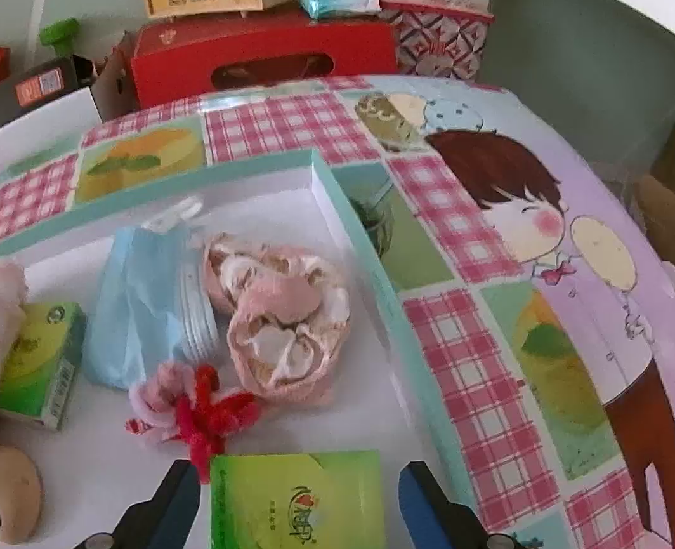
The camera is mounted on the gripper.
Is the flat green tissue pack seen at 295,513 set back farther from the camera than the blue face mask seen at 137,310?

No.

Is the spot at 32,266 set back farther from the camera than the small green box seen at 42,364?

Yes.

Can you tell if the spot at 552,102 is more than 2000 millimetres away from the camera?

No.

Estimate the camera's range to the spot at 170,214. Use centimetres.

I'd estimate 22.1 centimetres.

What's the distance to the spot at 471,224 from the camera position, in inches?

Looks like 9.8 inches.

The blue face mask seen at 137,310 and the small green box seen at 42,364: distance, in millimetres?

Close to 58 millimetres.

